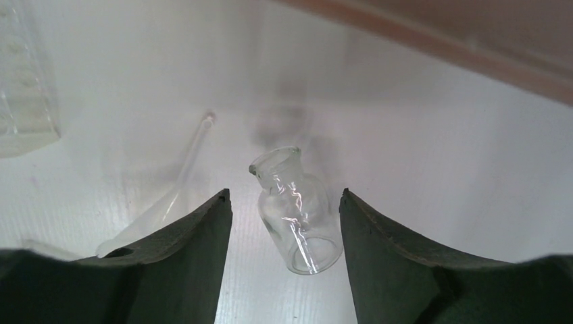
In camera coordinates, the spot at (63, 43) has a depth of 6.7 inches.
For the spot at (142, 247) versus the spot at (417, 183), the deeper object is the spot at (417, 183).
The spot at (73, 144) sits 7.5 inches from the camera.
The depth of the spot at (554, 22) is 7.6 inches.
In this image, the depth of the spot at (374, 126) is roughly 8.1 inches.
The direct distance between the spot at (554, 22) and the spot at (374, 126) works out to 5.4 inches.
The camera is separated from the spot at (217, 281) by 4.7 inches.
